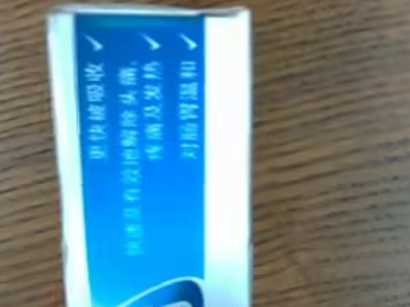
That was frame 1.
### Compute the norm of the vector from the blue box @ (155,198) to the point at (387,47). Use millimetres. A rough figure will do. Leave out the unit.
68

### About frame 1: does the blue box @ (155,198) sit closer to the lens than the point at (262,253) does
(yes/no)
yes

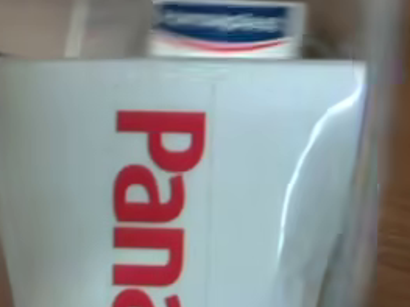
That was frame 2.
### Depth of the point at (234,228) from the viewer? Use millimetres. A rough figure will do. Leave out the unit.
64

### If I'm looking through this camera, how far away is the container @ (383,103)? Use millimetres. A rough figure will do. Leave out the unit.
288

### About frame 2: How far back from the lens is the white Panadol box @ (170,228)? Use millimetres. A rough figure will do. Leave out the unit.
63

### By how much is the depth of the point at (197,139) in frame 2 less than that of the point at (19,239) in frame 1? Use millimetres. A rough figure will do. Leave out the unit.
52

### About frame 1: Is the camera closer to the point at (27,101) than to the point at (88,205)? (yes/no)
no

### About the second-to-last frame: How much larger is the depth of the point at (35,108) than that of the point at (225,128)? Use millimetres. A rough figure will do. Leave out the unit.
41

